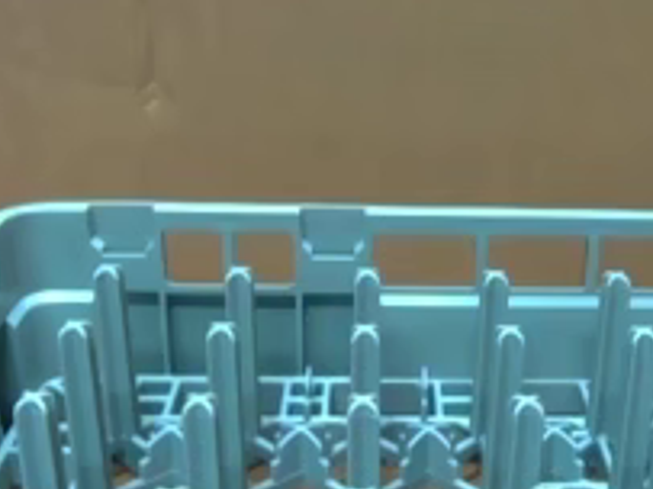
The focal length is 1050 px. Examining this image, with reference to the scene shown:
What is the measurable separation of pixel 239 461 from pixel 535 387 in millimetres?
149

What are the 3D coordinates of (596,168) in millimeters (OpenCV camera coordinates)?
(155, -43, 587)

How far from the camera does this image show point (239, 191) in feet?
2.018

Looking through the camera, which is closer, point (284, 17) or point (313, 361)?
point (313, 361)

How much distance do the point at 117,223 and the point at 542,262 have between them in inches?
7.75

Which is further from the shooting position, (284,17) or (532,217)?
(284,17)

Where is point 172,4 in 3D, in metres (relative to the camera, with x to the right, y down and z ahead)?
(-0.080, -0.127, 0.580)

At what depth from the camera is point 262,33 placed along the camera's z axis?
581mm

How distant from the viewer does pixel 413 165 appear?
59.8cm

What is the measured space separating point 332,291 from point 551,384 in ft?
0.368

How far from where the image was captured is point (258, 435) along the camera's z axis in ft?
1.541

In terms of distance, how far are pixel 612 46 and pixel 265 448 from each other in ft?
0.941

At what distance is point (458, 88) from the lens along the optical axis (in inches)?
22.79

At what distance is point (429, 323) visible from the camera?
0.487m

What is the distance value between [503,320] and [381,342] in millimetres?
58

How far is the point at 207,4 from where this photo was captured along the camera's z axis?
578mm

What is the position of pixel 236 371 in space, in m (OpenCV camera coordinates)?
(-0.036, 0.053, 0.440)

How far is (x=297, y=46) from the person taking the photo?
0.581 metres

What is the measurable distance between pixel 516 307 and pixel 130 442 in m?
0.185

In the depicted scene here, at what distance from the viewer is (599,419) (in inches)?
18.14
